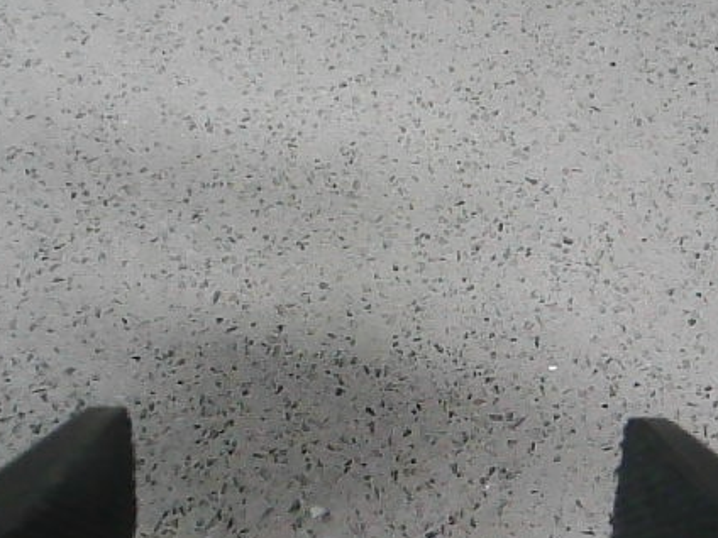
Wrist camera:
Q: how far is it point 388,447 to point 593,254
(in mm) Roughly is fine.
A: Around 90 mm, point to point.
Q: am i right that point 110,164 is further from camera than point 434,508
Reply YES or NO.
A: YES.
Q: Work out which of point 388,447 and point 226,0 is closer to the camera.
A: Going with point 388,447.
